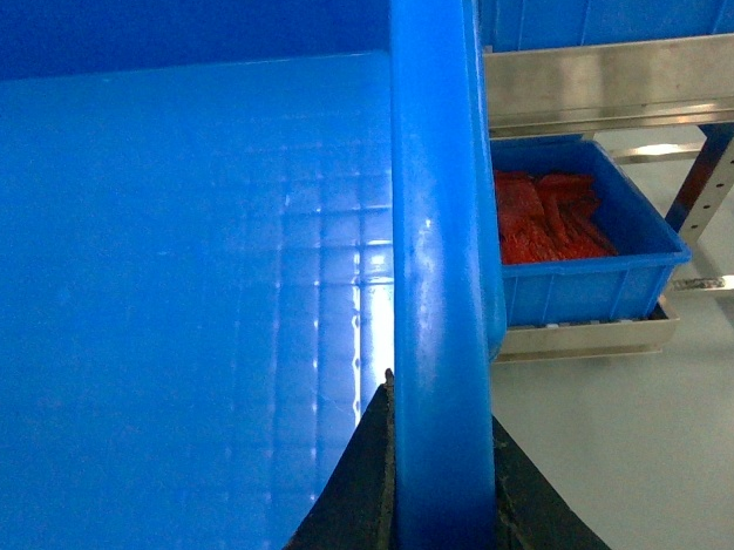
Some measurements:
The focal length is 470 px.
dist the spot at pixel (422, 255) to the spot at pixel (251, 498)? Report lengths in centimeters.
approximately 18.4 cm
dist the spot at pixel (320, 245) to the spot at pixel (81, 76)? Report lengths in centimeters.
approximately 19.9 cm
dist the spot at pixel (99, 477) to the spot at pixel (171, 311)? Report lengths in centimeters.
approximately 8.8 cm
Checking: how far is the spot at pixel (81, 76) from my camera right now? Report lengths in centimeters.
approximately 30.4 cm
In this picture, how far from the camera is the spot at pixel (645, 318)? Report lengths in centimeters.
approximately 94.8 cm
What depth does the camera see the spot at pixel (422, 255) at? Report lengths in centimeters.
approximately 8.2 cm
